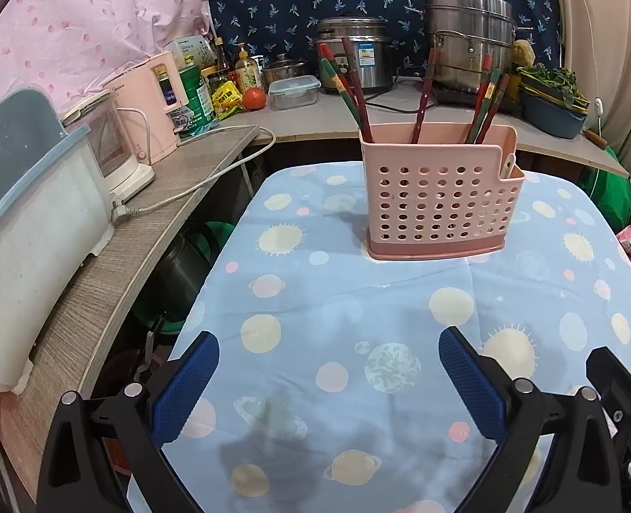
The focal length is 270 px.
**please estimate depth for the surface at (x=319, y=363)
Reply in plain English.**
As far as I can tell, the surface at (x=319, y=363) is 24.3 cm from the camera.

**i need the depth for the surface at (x=265, y=76)
Reply in plain English.**
The depth at the surface at (x=265, y=76) is 83.4 cm.

**When you look at this picture and think about how far things are from the camera, which would you say is nearer, the surface at (x=557, y=202) or the surface at (x=452, y=47)? Reply in plain English.**
The nearer to the camera, of the surface at (x=557, y=202) and the surface at (x=452, y=47), is the surface at (x=557, y=202).

**What is the direct line distance between the surface at (x=319, y=363) and the surface at (x=176, y=229)? Reply in plain English.**
Between the surface at (x=319, y=363) and the surface at (x=176, y=229), the distance is 26.1 cm.

